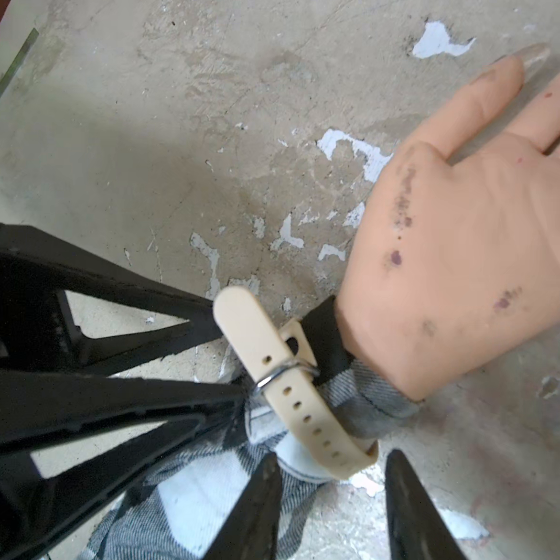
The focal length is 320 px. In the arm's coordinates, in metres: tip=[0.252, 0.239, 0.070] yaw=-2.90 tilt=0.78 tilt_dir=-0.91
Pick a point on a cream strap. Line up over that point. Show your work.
Cream strap: pixel (243, 321)
Spot straight below the gripper: (345, 458)
Error right in the image ≈ -0.023 m
Error up in the image ≈ 0.040 m
Image right, in the arm's axes = (cos(yaw), sin(yaw)) = (cos(-2.90), sin(-2.90)) = (-0.971, -0.239)
Image up, in the arm's axes = (-sin(yaw), cos(yaw)) = (0.239, -0.971)
Move = error right × image right + error up × image up = -0.023 × (-0.971, -0.239) + 0.040 × (0.239, -0.971) = (0.032, -0.033) m
Target = tip + move = (0.252, 0.239) + (0.032, -0.033) = (0.284, 0.206) m
Distance to move = √(0.032² + (-0.033)²) = 0.046 m
Lined up already (within 0.02 m)? 0.046 ≥ 0.02, so no
